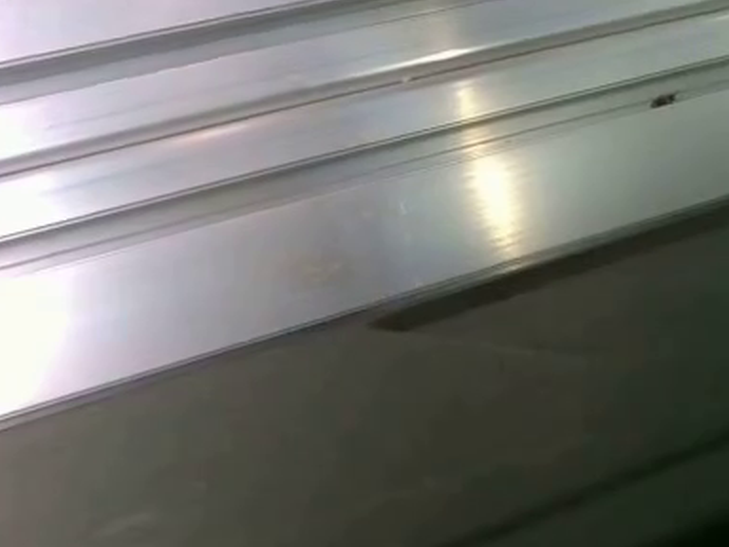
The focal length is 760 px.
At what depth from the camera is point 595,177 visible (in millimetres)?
215

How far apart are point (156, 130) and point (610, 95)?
0.13 meters

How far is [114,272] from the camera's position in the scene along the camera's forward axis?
19.5 cm

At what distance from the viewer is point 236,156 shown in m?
0.20

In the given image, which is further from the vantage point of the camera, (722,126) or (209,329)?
(722,126)

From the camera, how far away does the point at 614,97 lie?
0.22 m

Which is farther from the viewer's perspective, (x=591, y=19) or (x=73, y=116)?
(x=591, y=19)

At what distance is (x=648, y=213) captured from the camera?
21.7 cm

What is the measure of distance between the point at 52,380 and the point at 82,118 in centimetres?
6.5

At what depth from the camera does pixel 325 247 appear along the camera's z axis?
204 mm

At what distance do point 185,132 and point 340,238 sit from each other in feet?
0.16

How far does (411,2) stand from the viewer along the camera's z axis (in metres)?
0.20

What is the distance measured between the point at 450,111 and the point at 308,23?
0.04 metres

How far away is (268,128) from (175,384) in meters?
0.07

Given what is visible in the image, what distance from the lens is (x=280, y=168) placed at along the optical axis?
0.20 meters

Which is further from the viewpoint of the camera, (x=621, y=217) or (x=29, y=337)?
(x=621, y=217)

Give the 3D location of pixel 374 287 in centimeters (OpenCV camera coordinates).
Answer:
(0.3, 0.4, 20.5)

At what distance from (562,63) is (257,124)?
8.8 cm

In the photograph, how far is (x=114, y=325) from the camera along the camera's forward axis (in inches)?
7.68

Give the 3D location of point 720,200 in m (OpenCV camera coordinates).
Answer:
(0.109, -0.022, 0.221)

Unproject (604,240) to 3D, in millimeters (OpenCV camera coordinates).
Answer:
(70, -10, 215)
